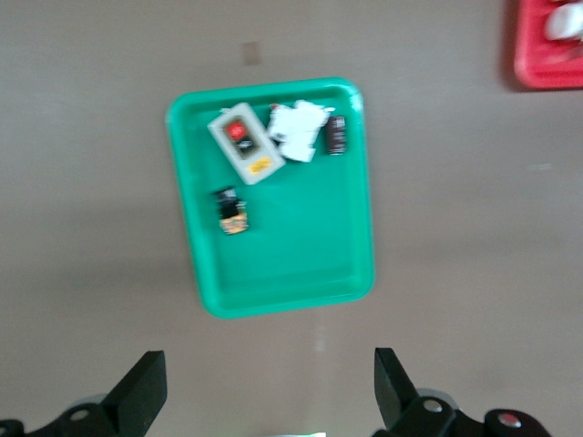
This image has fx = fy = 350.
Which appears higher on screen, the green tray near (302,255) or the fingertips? the green tray near (302,255)
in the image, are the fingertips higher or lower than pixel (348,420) higher
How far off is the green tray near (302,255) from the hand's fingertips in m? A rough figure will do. 0.39 m
